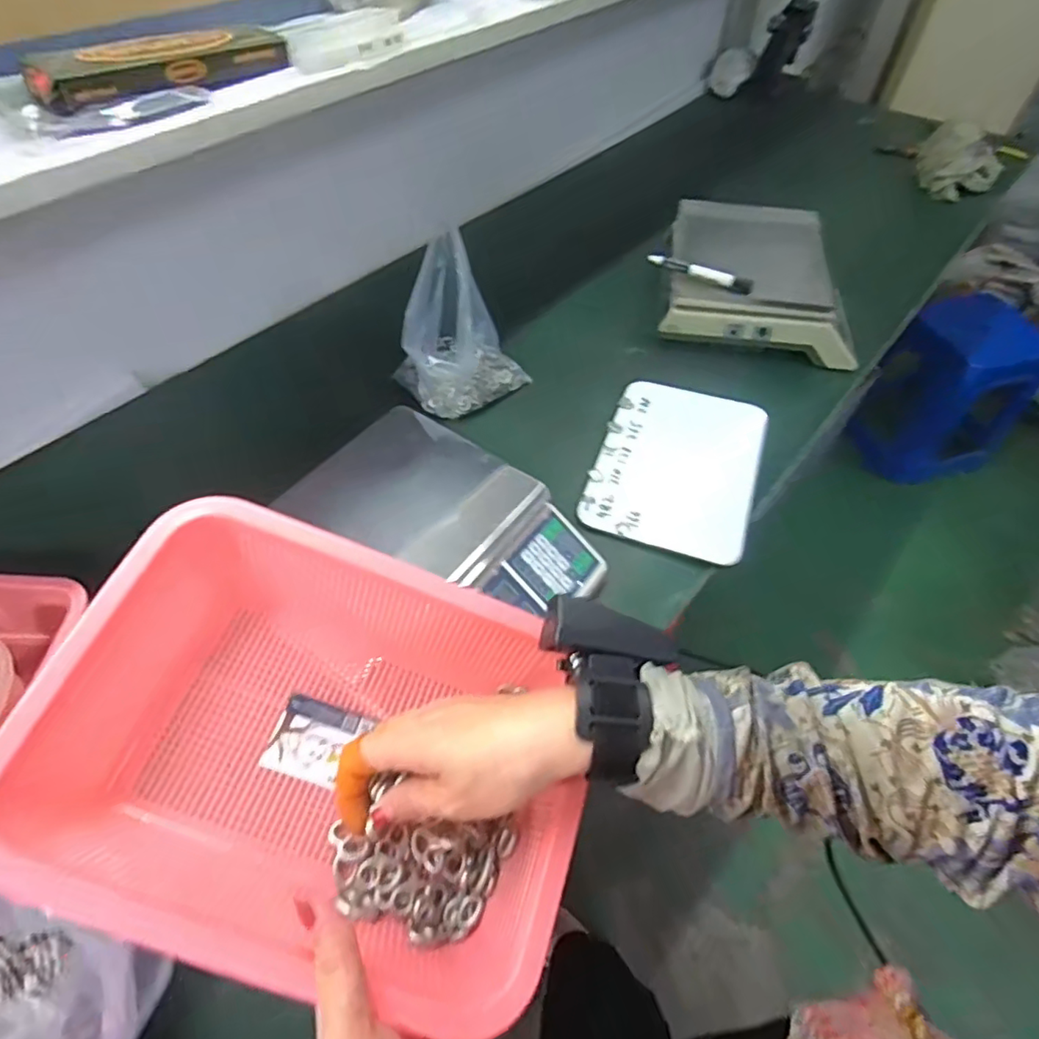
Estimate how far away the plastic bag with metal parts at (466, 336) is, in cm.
80.2
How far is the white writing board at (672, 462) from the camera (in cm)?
79.9
